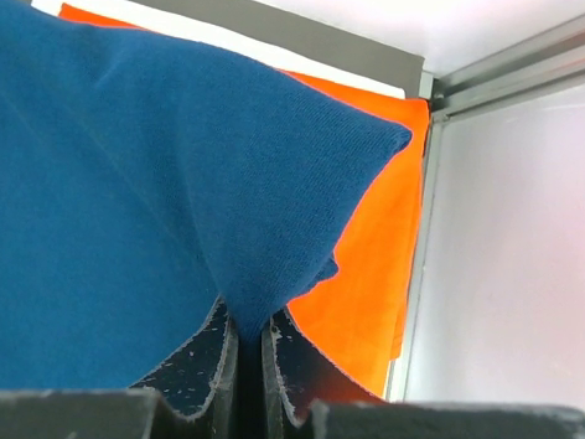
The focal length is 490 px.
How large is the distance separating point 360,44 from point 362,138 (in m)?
0.27

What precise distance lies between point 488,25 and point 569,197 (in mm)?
127

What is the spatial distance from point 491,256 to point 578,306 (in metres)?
0.08

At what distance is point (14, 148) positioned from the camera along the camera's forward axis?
0.21 meters

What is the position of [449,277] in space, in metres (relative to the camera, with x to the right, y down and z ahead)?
(0.131, 0.049, 0.413)

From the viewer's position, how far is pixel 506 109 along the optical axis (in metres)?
0.39

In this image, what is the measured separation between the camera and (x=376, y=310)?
30.1 cm

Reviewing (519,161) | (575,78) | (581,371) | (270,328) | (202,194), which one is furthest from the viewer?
(519,161)

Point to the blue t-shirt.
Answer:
(117, 180)

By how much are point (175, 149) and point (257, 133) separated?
28 millimetres

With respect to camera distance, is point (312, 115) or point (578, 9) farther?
point (578, 9)

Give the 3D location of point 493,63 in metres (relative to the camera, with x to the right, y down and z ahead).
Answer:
(0.151, -0.117, 0.376)

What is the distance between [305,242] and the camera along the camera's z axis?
0.12m

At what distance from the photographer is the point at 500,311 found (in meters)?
0.36

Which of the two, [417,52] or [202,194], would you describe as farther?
[417,52]

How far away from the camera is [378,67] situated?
0.37m

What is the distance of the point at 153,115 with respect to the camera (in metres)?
0.14

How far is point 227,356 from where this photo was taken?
92 mm
